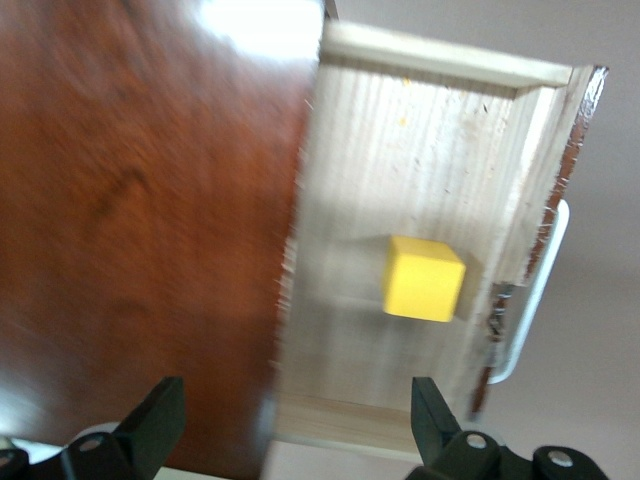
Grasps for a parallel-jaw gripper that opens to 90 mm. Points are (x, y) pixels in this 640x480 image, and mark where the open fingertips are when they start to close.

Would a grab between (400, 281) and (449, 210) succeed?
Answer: No

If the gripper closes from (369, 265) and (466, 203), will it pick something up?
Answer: No

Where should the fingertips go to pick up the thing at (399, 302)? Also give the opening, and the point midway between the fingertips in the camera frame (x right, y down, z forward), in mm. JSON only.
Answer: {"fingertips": [[370, 267], [462, 279]], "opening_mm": 75, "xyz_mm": [76, 23, 312]}

